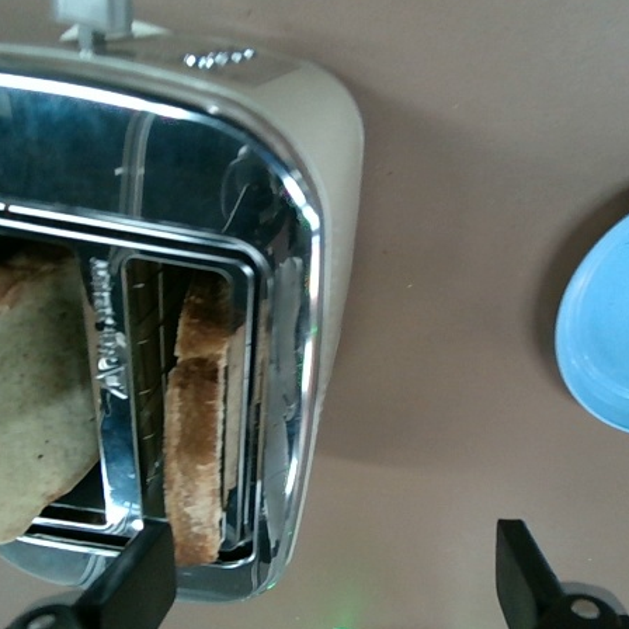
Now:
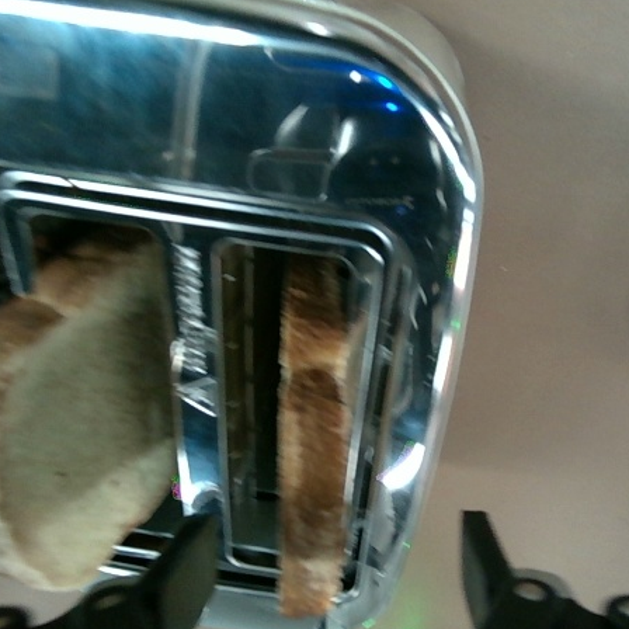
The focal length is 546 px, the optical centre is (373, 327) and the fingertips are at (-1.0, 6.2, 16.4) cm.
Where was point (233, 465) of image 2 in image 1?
[147, 443]
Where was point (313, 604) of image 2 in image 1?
[197, 548]
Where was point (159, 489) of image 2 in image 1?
[80, 466]
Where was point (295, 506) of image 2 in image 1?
[176, 461]
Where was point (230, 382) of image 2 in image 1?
[140, 371]
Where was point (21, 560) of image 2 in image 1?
out of view
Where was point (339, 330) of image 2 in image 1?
[223, 328]
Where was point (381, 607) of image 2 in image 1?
[279, 572]
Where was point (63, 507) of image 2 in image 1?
out of view
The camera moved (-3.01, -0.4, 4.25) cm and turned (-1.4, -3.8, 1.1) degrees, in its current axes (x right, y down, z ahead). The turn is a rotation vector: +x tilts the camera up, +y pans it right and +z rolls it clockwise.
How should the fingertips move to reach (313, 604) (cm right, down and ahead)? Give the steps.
In image 1: (197, 548)
Lens distortion: small
Corrected for the turn = (197, 548) rotated by (1.4, 3.8, -1.1) degrees = (242, 532)
Shift in y = 532 - 604 = -72 px
Pixels from centre = 532 - 327 = 205 px
Depth = (focal length * move down - pixels from centre * move ahead) / shift = (546 * (-0.4) - 205 * 4.25) / (-72) = (-218.4 - 871.25) / (-72) = -1089.65 / (-72) = 15.1 cm
Right of the camera = (x - centre x) * depth / focal length = (313 - 373) * 15.1 / 546 = -1.7 cm
Down from the camera = (y - centre y) * depth / focal length = (604 - 327) * 15.1 / 546 = 7.7 cm
From the fingertips = (right, down, depth) - fingertips = (-1.7, 7.7, 15.1) - (-1.0, 6.2, 16.4) = (-0.7, 1.5, -1.3) cm
If I closed now, would that point be between the fingertips? maybe
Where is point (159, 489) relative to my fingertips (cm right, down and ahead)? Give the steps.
In image 1: (80, 466)
Lens distortion: small
Corrected for the turn = (80, 466) rotated by (1.4, 3.8, -1.1) degrees = (129, 453)
Shift in y = 453 - 489 = -36 px
Pixels from centre = 453 - 327 = 126 px
Depth = (focal length * move down - pixels from centre * move ahead) / shift = (546 * (-0.4) - 126 * 4.25) / (-36) = (-218.4 - 535.5) / (-36) = -753.9 / (-36) = 20.9 cm
Right of the camera = (x - centre x) * depth / focal length = (159 - 373) * 20.9 / 546 = -8.2 cm
Down from the camera = (y - centre y) * depth / focal length = (489 - 327) * 20.9 / 546 = 6.2 cm
From the fingertips = (right, down, depth) - fingertips = (-8.2, 6.2, 20.9) - (-1.0, 6.2, 16.4) = (-7.2, 0.0, 4.5) cm
If I closed now, would that point be between the fingertips? no
